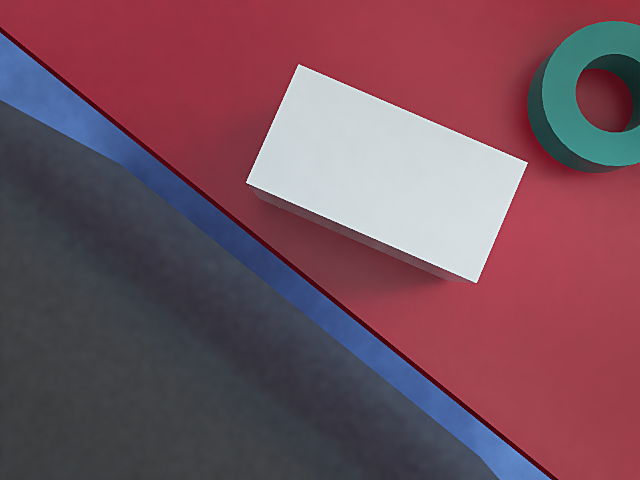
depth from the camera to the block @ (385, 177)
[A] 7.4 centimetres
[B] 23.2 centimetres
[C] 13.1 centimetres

B

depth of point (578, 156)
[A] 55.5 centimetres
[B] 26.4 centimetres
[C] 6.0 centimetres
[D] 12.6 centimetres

B

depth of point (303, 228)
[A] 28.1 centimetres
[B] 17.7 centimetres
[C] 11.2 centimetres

A

